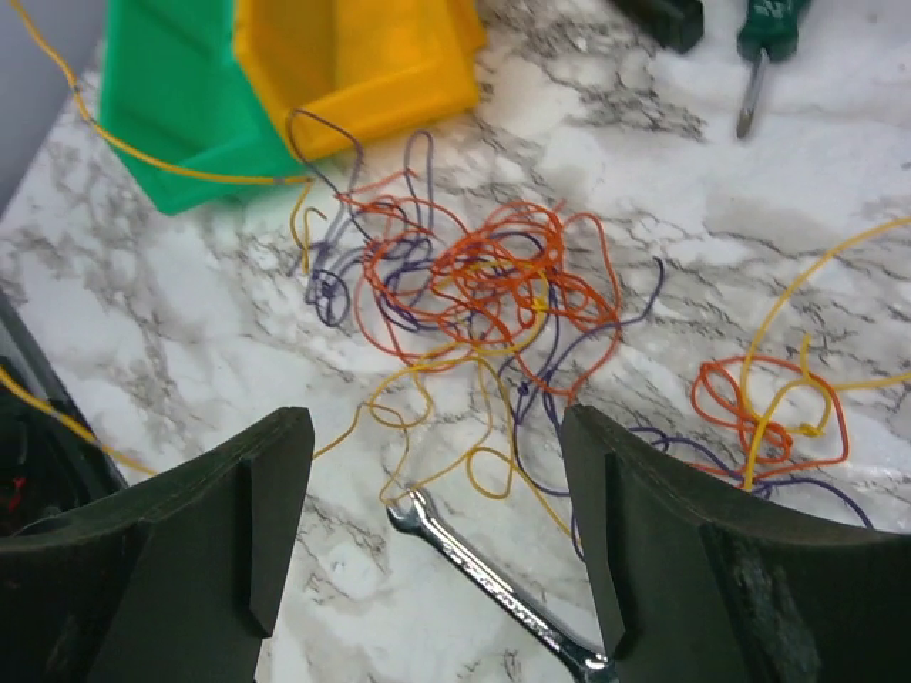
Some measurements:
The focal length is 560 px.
(1) Pulling a blind down over this picture from the top, which disappears first: the screwdriver at (766, 39) or the open-end wrench at (419, 520)?
Solution: the screwdriver
(2) If the arm was aimed at the screwdriver at (766, 39) but stopped at the open-end wrench at (419, 520), on which side of its target did it miss, left or right?
Solution: left
(3) Would the claim 'the screwdriver at (766, 39) sits to the left of the open-end wrench at (419, 520) from the camera's view' be a mistake?
Solution: yes
